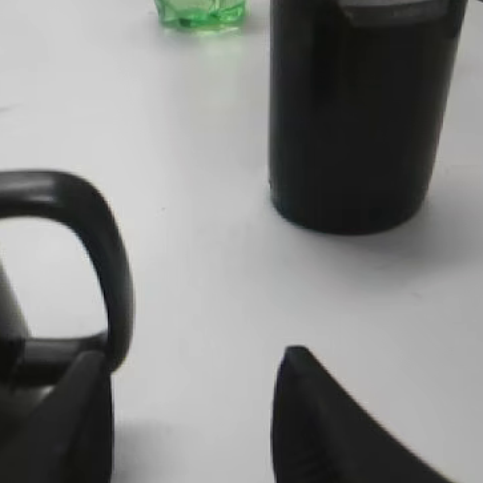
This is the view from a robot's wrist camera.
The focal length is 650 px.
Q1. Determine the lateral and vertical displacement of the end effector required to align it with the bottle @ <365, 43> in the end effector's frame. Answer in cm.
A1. 5.1 cm right and 5.4 cm up should do it.

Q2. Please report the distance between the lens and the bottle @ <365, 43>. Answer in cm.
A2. It's 19.0 cm away.

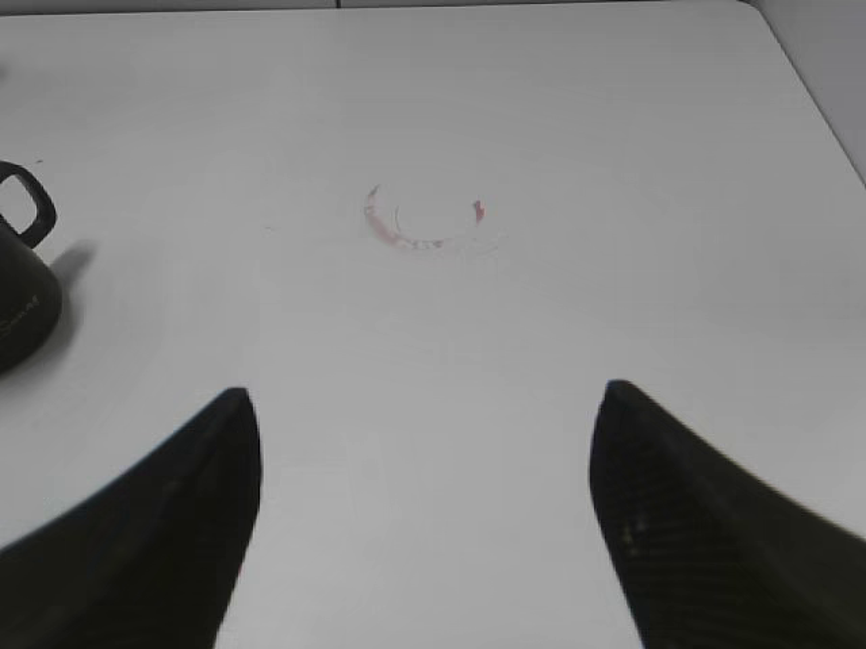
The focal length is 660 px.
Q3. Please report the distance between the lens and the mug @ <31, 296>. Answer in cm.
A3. It's 37.3 cm away.

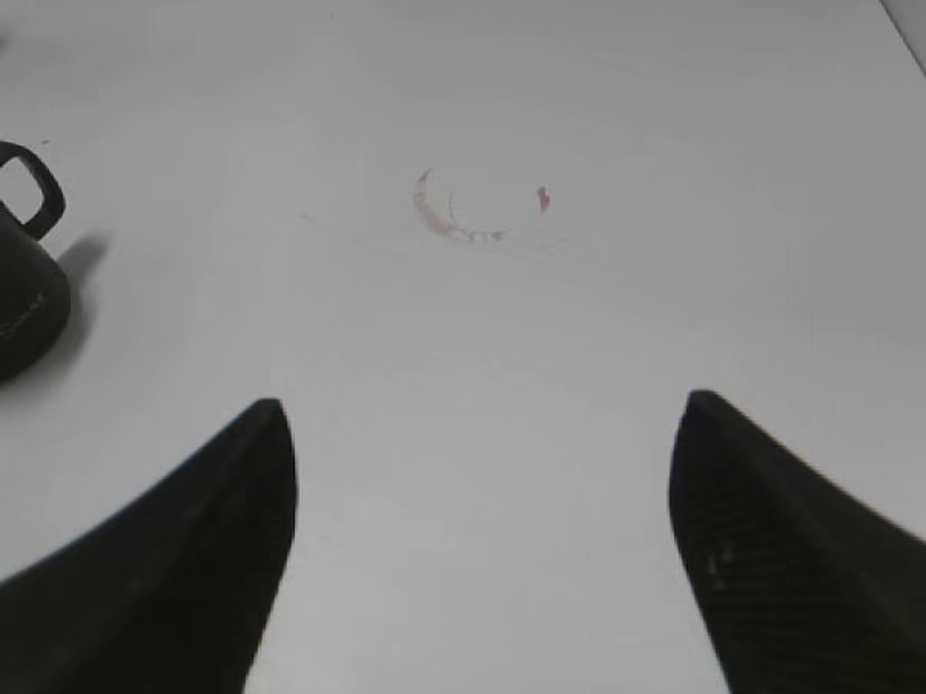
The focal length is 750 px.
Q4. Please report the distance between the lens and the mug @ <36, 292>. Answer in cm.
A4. It's 37.2 cm away.

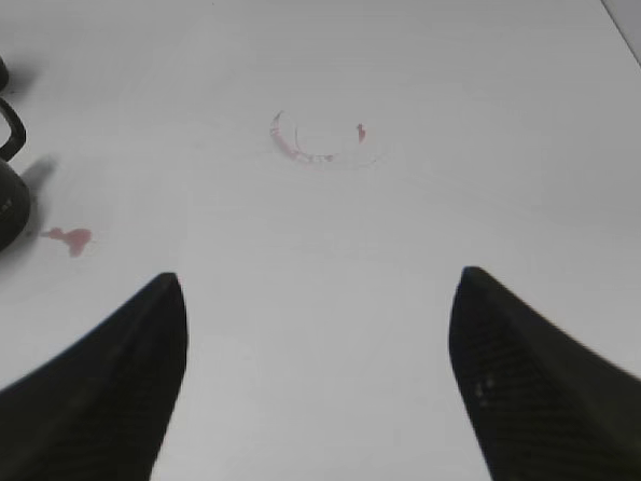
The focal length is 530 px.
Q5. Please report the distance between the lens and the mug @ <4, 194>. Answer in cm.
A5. It's 37.2 cm away.

